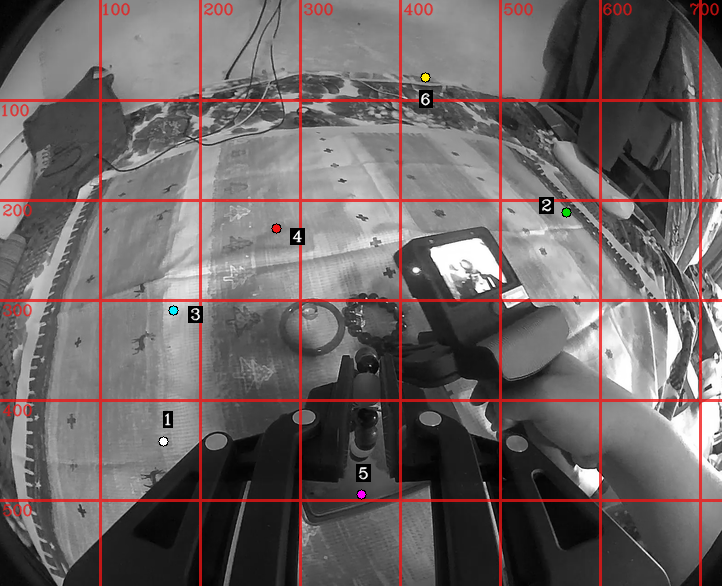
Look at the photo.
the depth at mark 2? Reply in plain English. The depth of mark 2 is 58.4 cm.
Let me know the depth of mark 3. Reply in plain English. Looking through the camera, mark 3 is about 29.1 cm away.
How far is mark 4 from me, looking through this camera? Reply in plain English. The distance from the camera to mark 4 is 39.5 cm.
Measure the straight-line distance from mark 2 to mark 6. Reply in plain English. As the crow flies, mark 2 to mark 6 is 72.0 cm.
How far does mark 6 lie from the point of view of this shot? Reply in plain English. Relative to the camera, mark 6 sits at a depth of 82.8 cm.
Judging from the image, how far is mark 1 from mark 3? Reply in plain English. A string stretched from mark 1 to mark 3 would measure 15.8 cm.
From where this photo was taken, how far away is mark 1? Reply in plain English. The distance from the camera to mark 1 is 20.3 cm.
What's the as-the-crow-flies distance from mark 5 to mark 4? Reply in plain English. The vector from mark 5 to mark 4 has a length of 35.6 cm.
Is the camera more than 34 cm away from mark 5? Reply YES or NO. NO
